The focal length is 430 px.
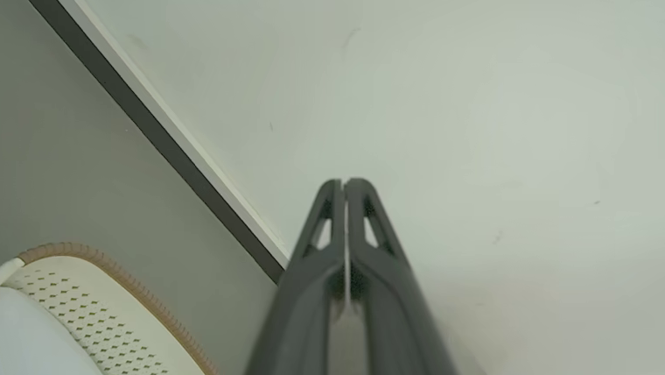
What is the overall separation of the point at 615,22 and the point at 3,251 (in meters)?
0.77

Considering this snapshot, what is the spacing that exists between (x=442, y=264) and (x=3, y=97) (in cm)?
72.4

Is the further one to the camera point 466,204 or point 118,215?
point 466,204

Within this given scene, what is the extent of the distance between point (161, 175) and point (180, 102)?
0.13 metres

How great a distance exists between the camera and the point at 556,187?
2.188 ft

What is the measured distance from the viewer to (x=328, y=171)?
0.70 meters

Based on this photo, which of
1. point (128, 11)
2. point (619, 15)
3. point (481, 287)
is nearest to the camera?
point (619, 15)

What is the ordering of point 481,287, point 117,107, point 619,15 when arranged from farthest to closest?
point 481,287 → point 117,107 → point 619,15

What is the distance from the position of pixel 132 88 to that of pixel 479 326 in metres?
0.80

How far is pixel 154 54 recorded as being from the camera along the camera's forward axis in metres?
0.61

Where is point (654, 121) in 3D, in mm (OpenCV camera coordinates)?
(449, -92, 576)

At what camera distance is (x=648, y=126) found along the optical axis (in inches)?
22.91

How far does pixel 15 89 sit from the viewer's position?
53.0 centimetres

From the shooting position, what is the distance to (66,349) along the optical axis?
45.2 centimetres

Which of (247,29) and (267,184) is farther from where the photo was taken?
(267,184)

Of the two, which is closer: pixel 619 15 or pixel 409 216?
pixel 619 15

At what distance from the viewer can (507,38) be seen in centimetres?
53.2

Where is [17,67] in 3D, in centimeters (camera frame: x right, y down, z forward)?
(-41.0, -15.6, 53.9)

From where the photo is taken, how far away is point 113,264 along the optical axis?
0.41 m

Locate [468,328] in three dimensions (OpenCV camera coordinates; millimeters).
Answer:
(288, 295, 915)

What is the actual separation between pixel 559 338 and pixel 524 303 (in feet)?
0.46

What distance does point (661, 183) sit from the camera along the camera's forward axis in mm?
637

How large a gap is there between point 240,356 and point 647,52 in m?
0.75
